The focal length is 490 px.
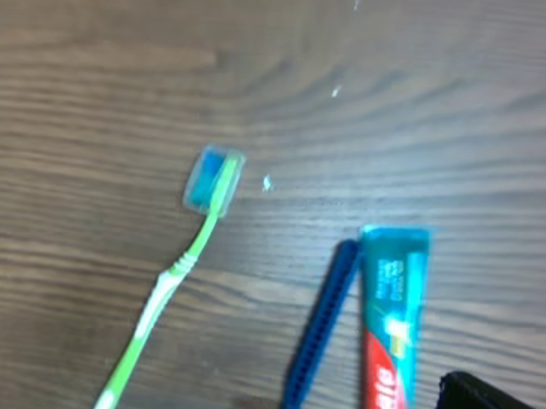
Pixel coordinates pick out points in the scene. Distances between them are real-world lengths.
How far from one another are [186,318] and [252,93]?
0.422ft

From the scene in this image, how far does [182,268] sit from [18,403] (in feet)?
0.385

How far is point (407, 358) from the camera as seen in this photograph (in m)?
0.247

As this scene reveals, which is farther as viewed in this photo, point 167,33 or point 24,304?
point 167,33

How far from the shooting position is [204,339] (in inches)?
10.08

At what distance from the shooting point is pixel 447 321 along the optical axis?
0.871 ft

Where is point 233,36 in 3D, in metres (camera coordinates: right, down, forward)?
(-0.023, -0.095, 0.277)

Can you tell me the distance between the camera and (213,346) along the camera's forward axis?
0.256 metres

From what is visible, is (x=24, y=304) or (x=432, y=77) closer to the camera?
(x=24, y=304)

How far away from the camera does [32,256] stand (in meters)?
0.255

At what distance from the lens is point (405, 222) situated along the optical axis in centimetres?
27.0

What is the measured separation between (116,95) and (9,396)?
0.583 feet

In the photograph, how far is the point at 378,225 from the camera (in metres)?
0.269

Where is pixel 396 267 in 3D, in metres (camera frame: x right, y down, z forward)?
(0.061, 0.032, 0.254)

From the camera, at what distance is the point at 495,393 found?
3.41 inches

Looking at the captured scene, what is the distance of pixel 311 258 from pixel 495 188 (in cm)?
10.4

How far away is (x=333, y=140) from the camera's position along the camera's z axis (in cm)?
27.3

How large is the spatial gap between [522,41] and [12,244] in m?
0.302

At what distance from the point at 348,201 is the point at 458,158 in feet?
0.205

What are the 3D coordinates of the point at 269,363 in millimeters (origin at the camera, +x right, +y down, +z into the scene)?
(-3, 84, 257)
